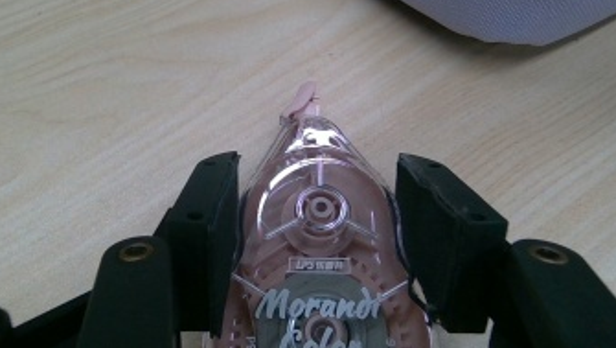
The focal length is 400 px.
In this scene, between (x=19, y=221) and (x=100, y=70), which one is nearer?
(x=19, y=221)

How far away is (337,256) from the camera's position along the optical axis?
8.4cm

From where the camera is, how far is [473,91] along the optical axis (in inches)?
5.46

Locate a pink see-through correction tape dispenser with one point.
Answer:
[319, 284]

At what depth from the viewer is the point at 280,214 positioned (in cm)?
8.9

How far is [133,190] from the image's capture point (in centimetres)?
11.6

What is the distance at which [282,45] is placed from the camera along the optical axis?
0.144 metres

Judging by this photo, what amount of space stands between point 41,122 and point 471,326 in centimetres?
13.5

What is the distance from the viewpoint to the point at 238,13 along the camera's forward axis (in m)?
0.149

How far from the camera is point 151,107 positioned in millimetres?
129

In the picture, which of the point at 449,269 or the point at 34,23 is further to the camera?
the point at 34,23

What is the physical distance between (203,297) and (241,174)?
0.038 metres

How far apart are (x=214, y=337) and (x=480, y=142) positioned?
99 mm

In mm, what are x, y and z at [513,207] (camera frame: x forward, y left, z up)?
(120, -60, -10)

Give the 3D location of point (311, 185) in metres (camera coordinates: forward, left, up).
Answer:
(0.092, -0.001, -0.002)

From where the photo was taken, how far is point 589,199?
0.401 ft

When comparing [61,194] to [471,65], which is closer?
[61,194]

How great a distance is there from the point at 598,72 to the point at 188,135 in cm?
14.3
